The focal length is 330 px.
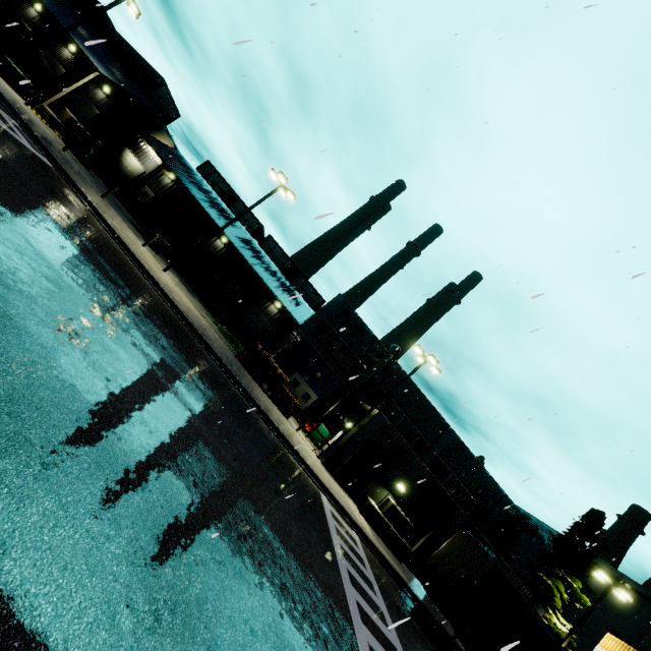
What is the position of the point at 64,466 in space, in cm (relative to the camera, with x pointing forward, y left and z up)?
(387, 310, -167)

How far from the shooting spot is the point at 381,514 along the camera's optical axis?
19.7m

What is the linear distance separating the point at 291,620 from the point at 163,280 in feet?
56.0

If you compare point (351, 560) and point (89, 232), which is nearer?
point (351, 560)

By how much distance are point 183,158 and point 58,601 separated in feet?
138

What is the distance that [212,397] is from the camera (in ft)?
36.8

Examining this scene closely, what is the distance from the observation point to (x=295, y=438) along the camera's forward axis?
1866 cm

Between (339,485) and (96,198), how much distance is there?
22.1 meters

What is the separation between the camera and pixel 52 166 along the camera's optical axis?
15758 mm

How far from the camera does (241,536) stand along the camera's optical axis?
20.5 ft

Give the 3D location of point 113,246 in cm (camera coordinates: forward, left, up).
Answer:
(1475, 961, 357)

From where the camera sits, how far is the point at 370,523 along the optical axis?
1950 centimetres

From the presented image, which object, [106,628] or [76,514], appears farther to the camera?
[76,514]

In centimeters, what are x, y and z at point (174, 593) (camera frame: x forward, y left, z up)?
(393, 182, -323)

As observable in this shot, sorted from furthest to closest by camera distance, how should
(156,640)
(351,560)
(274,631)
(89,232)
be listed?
(89,232) → (351,560) → (274,631) → (156,640)

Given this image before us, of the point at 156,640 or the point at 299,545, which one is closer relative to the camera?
the point at 156,640

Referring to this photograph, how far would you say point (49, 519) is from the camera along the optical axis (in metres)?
3.25

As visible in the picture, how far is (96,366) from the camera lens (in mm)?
6086

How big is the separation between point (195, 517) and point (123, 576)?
197 centimetres

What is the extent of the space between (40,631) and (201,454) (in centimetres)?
483

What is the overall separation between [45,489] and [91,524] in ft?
2.03

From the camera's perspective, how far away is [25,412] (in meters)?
3.94

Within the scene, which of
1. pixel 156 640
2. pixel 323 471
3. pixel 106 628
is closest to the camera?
pixel 106 628
